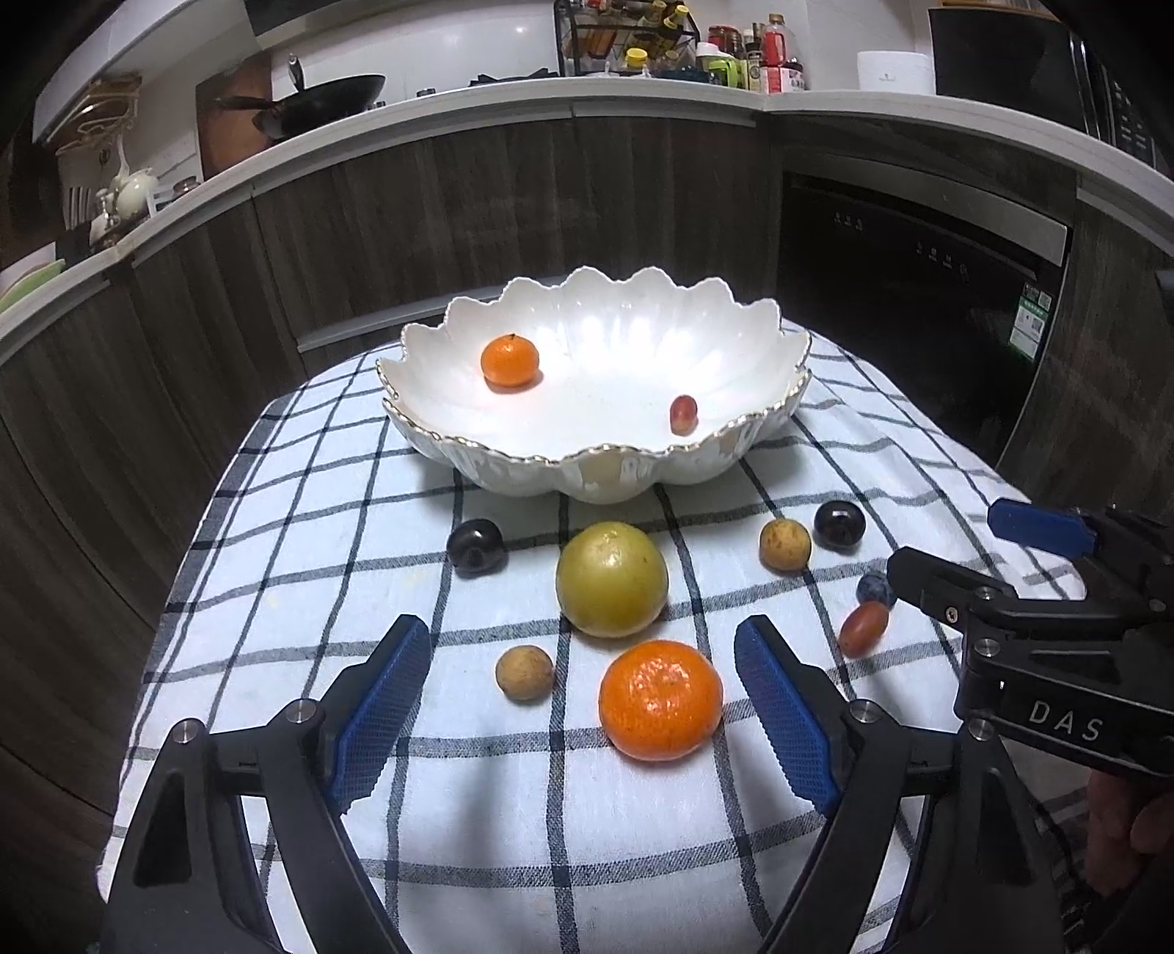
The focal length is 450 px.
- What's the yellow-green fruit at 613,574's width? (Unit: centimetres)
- Approx. 4.5 cm
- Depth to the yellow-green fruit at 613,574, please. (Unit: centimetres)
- Approx. 16.9 cm
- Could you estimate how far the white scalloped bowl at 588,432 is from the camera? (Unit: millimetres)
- Approx. 293 mm
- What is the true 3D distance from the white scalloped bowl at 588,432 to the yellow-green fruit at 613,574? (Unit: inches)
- Approx. 5.7 in
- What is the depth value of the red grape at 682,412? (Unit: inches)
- Approx. 10.9 in
